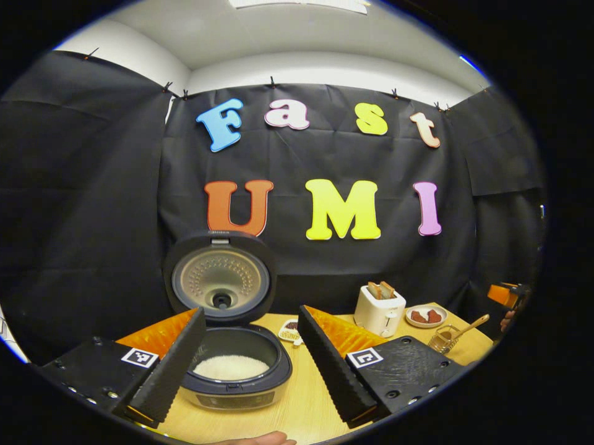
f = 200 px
Query: Is the surface at <237, 151> in front of the surface at <94, 185>, as seen from the camera?
Result: no
Query: Are the camera and the surface at <393, 176> separated by more than 100 cm?
Result: no
Query: Looking at this photo, what's the depth of the surface at <156, 358>, in centimeters? Reply in plain English.
Result: 5.0 cm from the camera.
Query: Any idea how far the surface at <237, 151> is from the surface at <94, 185>, in centimeters? Reply in plain English.
Result: That's roughly 67.2 cm.
Query: Which has the lower depth value, the surface at <146, 304> or the surface at <210, 93>? Reply in plain English.
Result: The surface at <146, 304> is closer.
Query: What distance is the surface at <239, 97> from the camera at, in centimeters? Reply in plain English.
Result: 87.8 cm from the camera.
